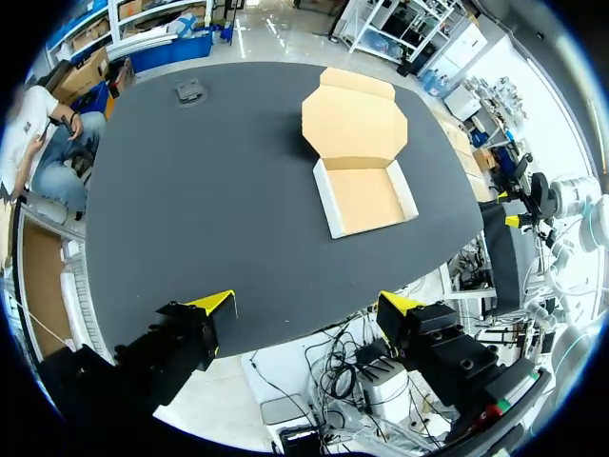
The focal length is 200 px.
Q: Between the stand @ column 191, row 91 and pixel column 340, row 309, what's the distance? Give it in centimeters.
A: My estimate is 56.3cm.
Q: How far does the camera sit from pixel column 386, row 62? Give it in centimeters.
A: Pixel column 386, row 62 sits about 250.3cm away.
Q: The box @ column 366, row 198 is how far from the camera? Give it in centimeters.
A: Around 40.1cm.
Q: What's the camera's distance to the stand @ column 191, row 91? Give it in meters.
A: Somewhere near 0.339m.
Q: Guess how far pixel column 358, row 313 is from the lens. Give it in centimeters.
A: Approximately 99.5cm.
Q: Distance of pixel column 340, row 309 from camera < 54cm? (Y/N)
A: Y
